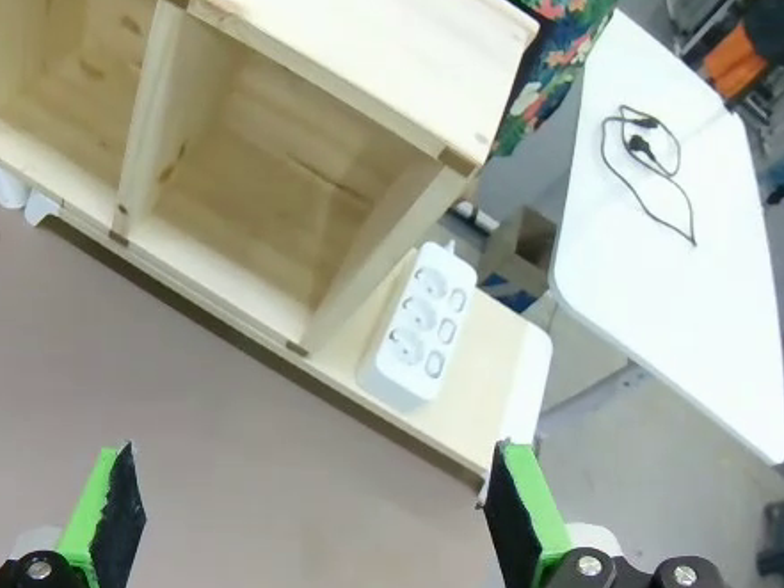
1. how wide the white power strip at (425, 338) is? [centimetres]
6.8cm.
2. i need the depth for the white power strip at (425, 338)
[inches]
23.5in.
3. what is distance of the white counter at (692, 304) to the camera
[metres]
0.987m.
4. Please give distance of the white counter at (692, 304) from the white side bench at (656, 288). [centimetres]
9.7cm.
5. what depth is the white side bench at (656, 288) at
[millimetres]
968mm.
